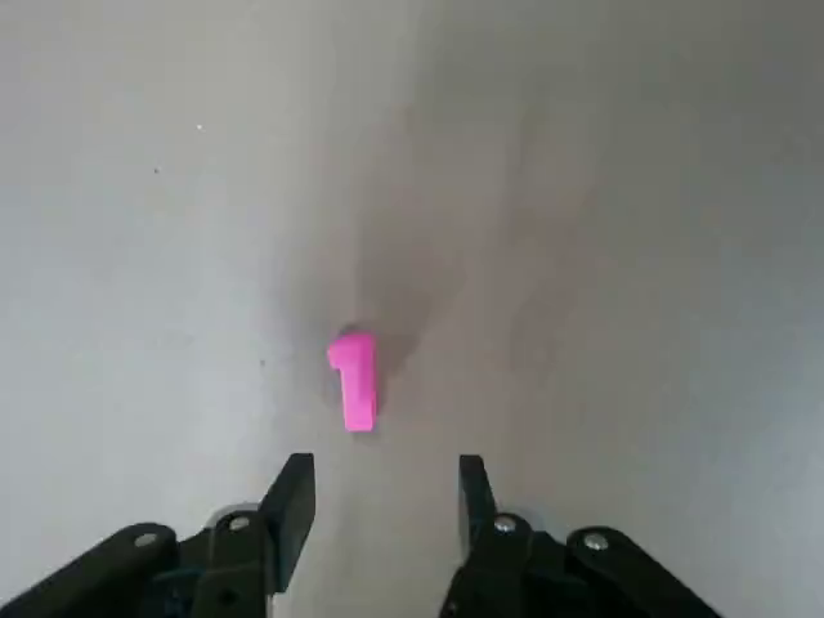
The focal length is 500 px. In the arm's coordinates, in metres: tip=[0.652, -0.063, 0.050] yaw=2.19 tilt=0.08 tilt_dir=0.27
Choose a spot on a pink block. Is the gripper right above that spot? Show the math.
Pink block: pixel (353, 350)
Spot straight below the gripper: (399, 414)
Offset right in the image ~ -0.016 m
Offset up in the image ~ 0.030 m
Image right, in the arm's axes = (cos(yaw), sin(yaw)) = (cos(2.19), sin(2.19)) = (-0.580, 0.814)
Image up, in the arm's axes = (-sin(yaw), cos(yaw)) = (-0.814, -0.580)
Move = offset right * image right + offset up * image up = -0.016 * (-0.580, 0.814) + 0.030 * (-0.814, -0.580) = (-0.015, -0.030) m
Goal = tip + move = (0.652, -0.063) + (-0.015, -0.030) = (0.637, -0.093) m
Length of the move = sqrt((-0.015)**2 + (-0.030)**2) = 0.034 m
Lined up (within 0.02 m)? 0.034 >= 0.02, so no
